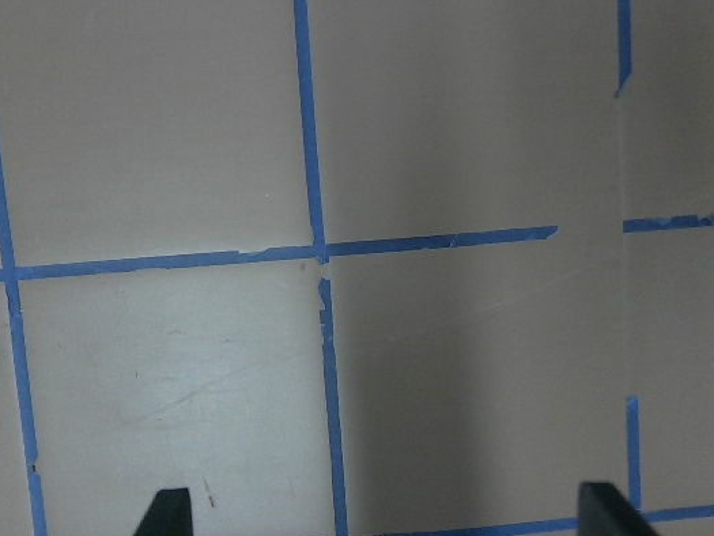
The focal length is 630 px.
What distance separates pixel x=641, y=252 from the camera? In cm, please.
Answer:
Its depth is about 50.3 centimeters.
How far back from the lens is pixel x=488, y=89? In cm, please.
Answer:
It's roughly 48.4 centimeters from the lens.
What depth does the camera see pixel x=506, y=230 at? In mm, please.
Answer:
Close to 495 millimeters.
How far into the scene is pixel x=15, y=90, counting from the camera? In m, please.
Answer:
Roughly 0.464 meters from the viewpoint.
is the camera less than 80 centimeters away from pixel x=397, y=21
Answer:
Yep.
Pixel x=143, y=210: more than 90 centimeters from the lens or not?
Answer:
Nope.
